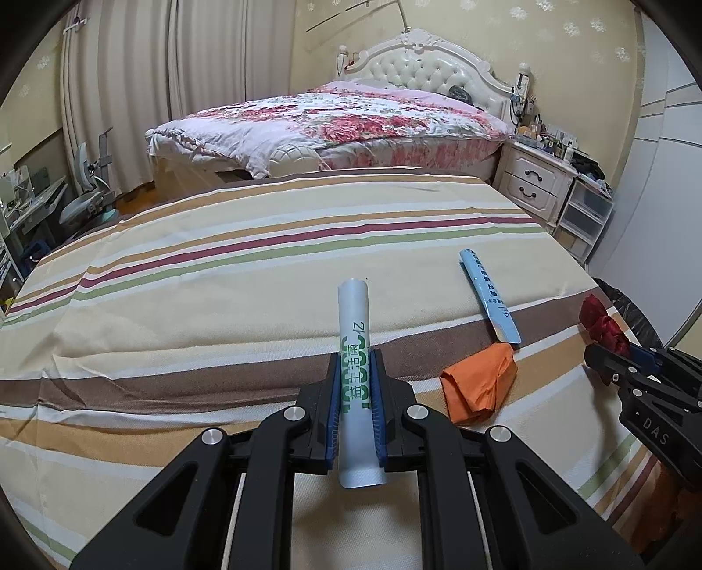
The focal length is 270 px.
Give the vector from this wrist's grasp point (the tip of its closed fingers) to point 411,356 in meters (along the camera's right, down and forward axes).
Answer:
(0.033, 0.001, 0.019)

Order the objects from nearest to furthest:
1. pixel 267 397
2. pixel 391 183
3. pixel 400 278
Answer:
pixel 267 397
pixel 400 278
pixel 391 183

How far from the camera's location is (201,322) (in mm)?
157

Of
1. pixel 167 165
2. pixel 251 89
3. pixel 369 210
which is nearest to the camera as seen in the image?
pixel 369 210

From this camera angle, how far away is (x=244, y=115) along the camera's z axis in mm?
787

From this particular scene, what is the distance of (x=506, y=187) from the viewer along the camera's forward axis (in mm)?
1500

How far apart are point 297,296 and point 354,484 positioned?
0.125 meters

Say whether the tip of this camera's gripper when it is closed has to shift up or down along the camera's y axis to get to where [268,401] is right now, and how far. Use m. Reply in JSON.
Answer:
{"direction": "down", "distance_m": 0.020}

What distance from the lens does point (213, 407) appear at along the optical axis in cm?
12.0

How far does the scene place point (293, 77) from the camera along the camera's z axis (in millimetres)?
2328

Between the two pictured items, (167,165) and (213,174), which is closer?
(213,174)

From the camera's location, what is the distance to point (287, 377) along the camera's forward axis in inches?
5.39

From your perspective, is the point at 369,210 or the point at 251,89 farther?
the point at 251,89

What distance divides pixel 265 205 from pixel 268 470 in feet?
0.864

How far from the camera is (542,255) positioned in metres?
0.231

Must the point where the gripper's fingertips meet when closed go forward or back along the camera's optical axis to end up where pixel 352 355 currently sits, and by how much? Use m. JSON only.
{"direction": "back", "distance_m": 0.020}

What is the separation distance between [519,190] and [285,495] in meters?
1.935

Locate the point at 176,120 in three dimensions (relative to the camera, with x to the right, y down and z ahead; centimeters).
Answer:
(-98.7, -96.4, 100.8)

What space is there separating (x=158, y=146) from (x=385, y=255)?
5.279 ft

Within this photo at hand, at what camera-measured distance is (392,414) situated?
79mm

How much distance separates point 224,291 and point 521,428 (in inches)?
8.31

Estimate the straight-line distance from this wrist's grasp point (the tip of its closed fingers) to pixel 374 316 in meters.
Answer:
0.047

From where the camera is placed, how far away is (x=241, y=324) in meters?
0.159

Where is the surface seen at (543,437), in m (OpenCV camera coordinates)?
(0.110, 0.083, 0.111)

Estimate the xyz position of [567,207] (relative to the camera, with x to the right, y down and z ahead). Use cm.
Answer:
(141.0, -57.8, 130.2)

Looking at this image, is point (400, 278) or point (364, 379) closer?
point (364, 379)

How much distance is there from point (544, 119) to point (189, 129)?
7.336 ft
